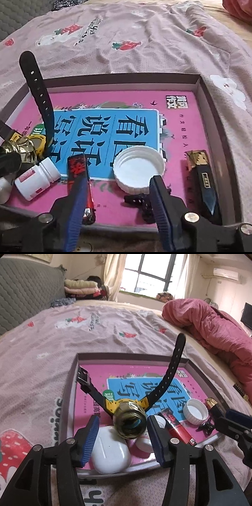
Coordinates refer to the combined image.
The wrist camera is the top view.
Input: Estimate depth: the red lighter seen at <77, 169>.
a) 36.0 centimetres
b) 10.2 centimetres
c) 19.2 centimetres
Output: c) 19.2 centimetres
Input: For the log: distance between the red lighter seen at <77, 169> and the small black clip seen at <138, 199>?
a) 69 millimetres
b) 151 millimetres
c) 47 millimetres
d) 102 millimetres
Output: a) 69 millimetres
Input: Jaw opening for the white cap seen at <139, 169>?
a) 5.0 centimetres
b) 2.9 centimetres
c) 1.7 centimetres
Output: a) 5.0 centimetres
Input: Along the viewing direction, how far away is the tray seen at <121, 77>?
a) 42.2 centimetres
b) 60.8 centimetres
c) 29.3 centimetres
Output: c) 29.3 centimetres
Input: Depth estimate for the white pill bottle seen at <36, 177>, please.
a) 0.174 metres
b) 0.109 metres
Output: a) 0.174 metres
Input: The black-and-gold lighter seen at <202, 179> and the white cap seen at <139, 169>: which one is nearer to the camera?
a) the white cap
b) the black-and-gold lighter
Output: b) the black-and-gold lighter
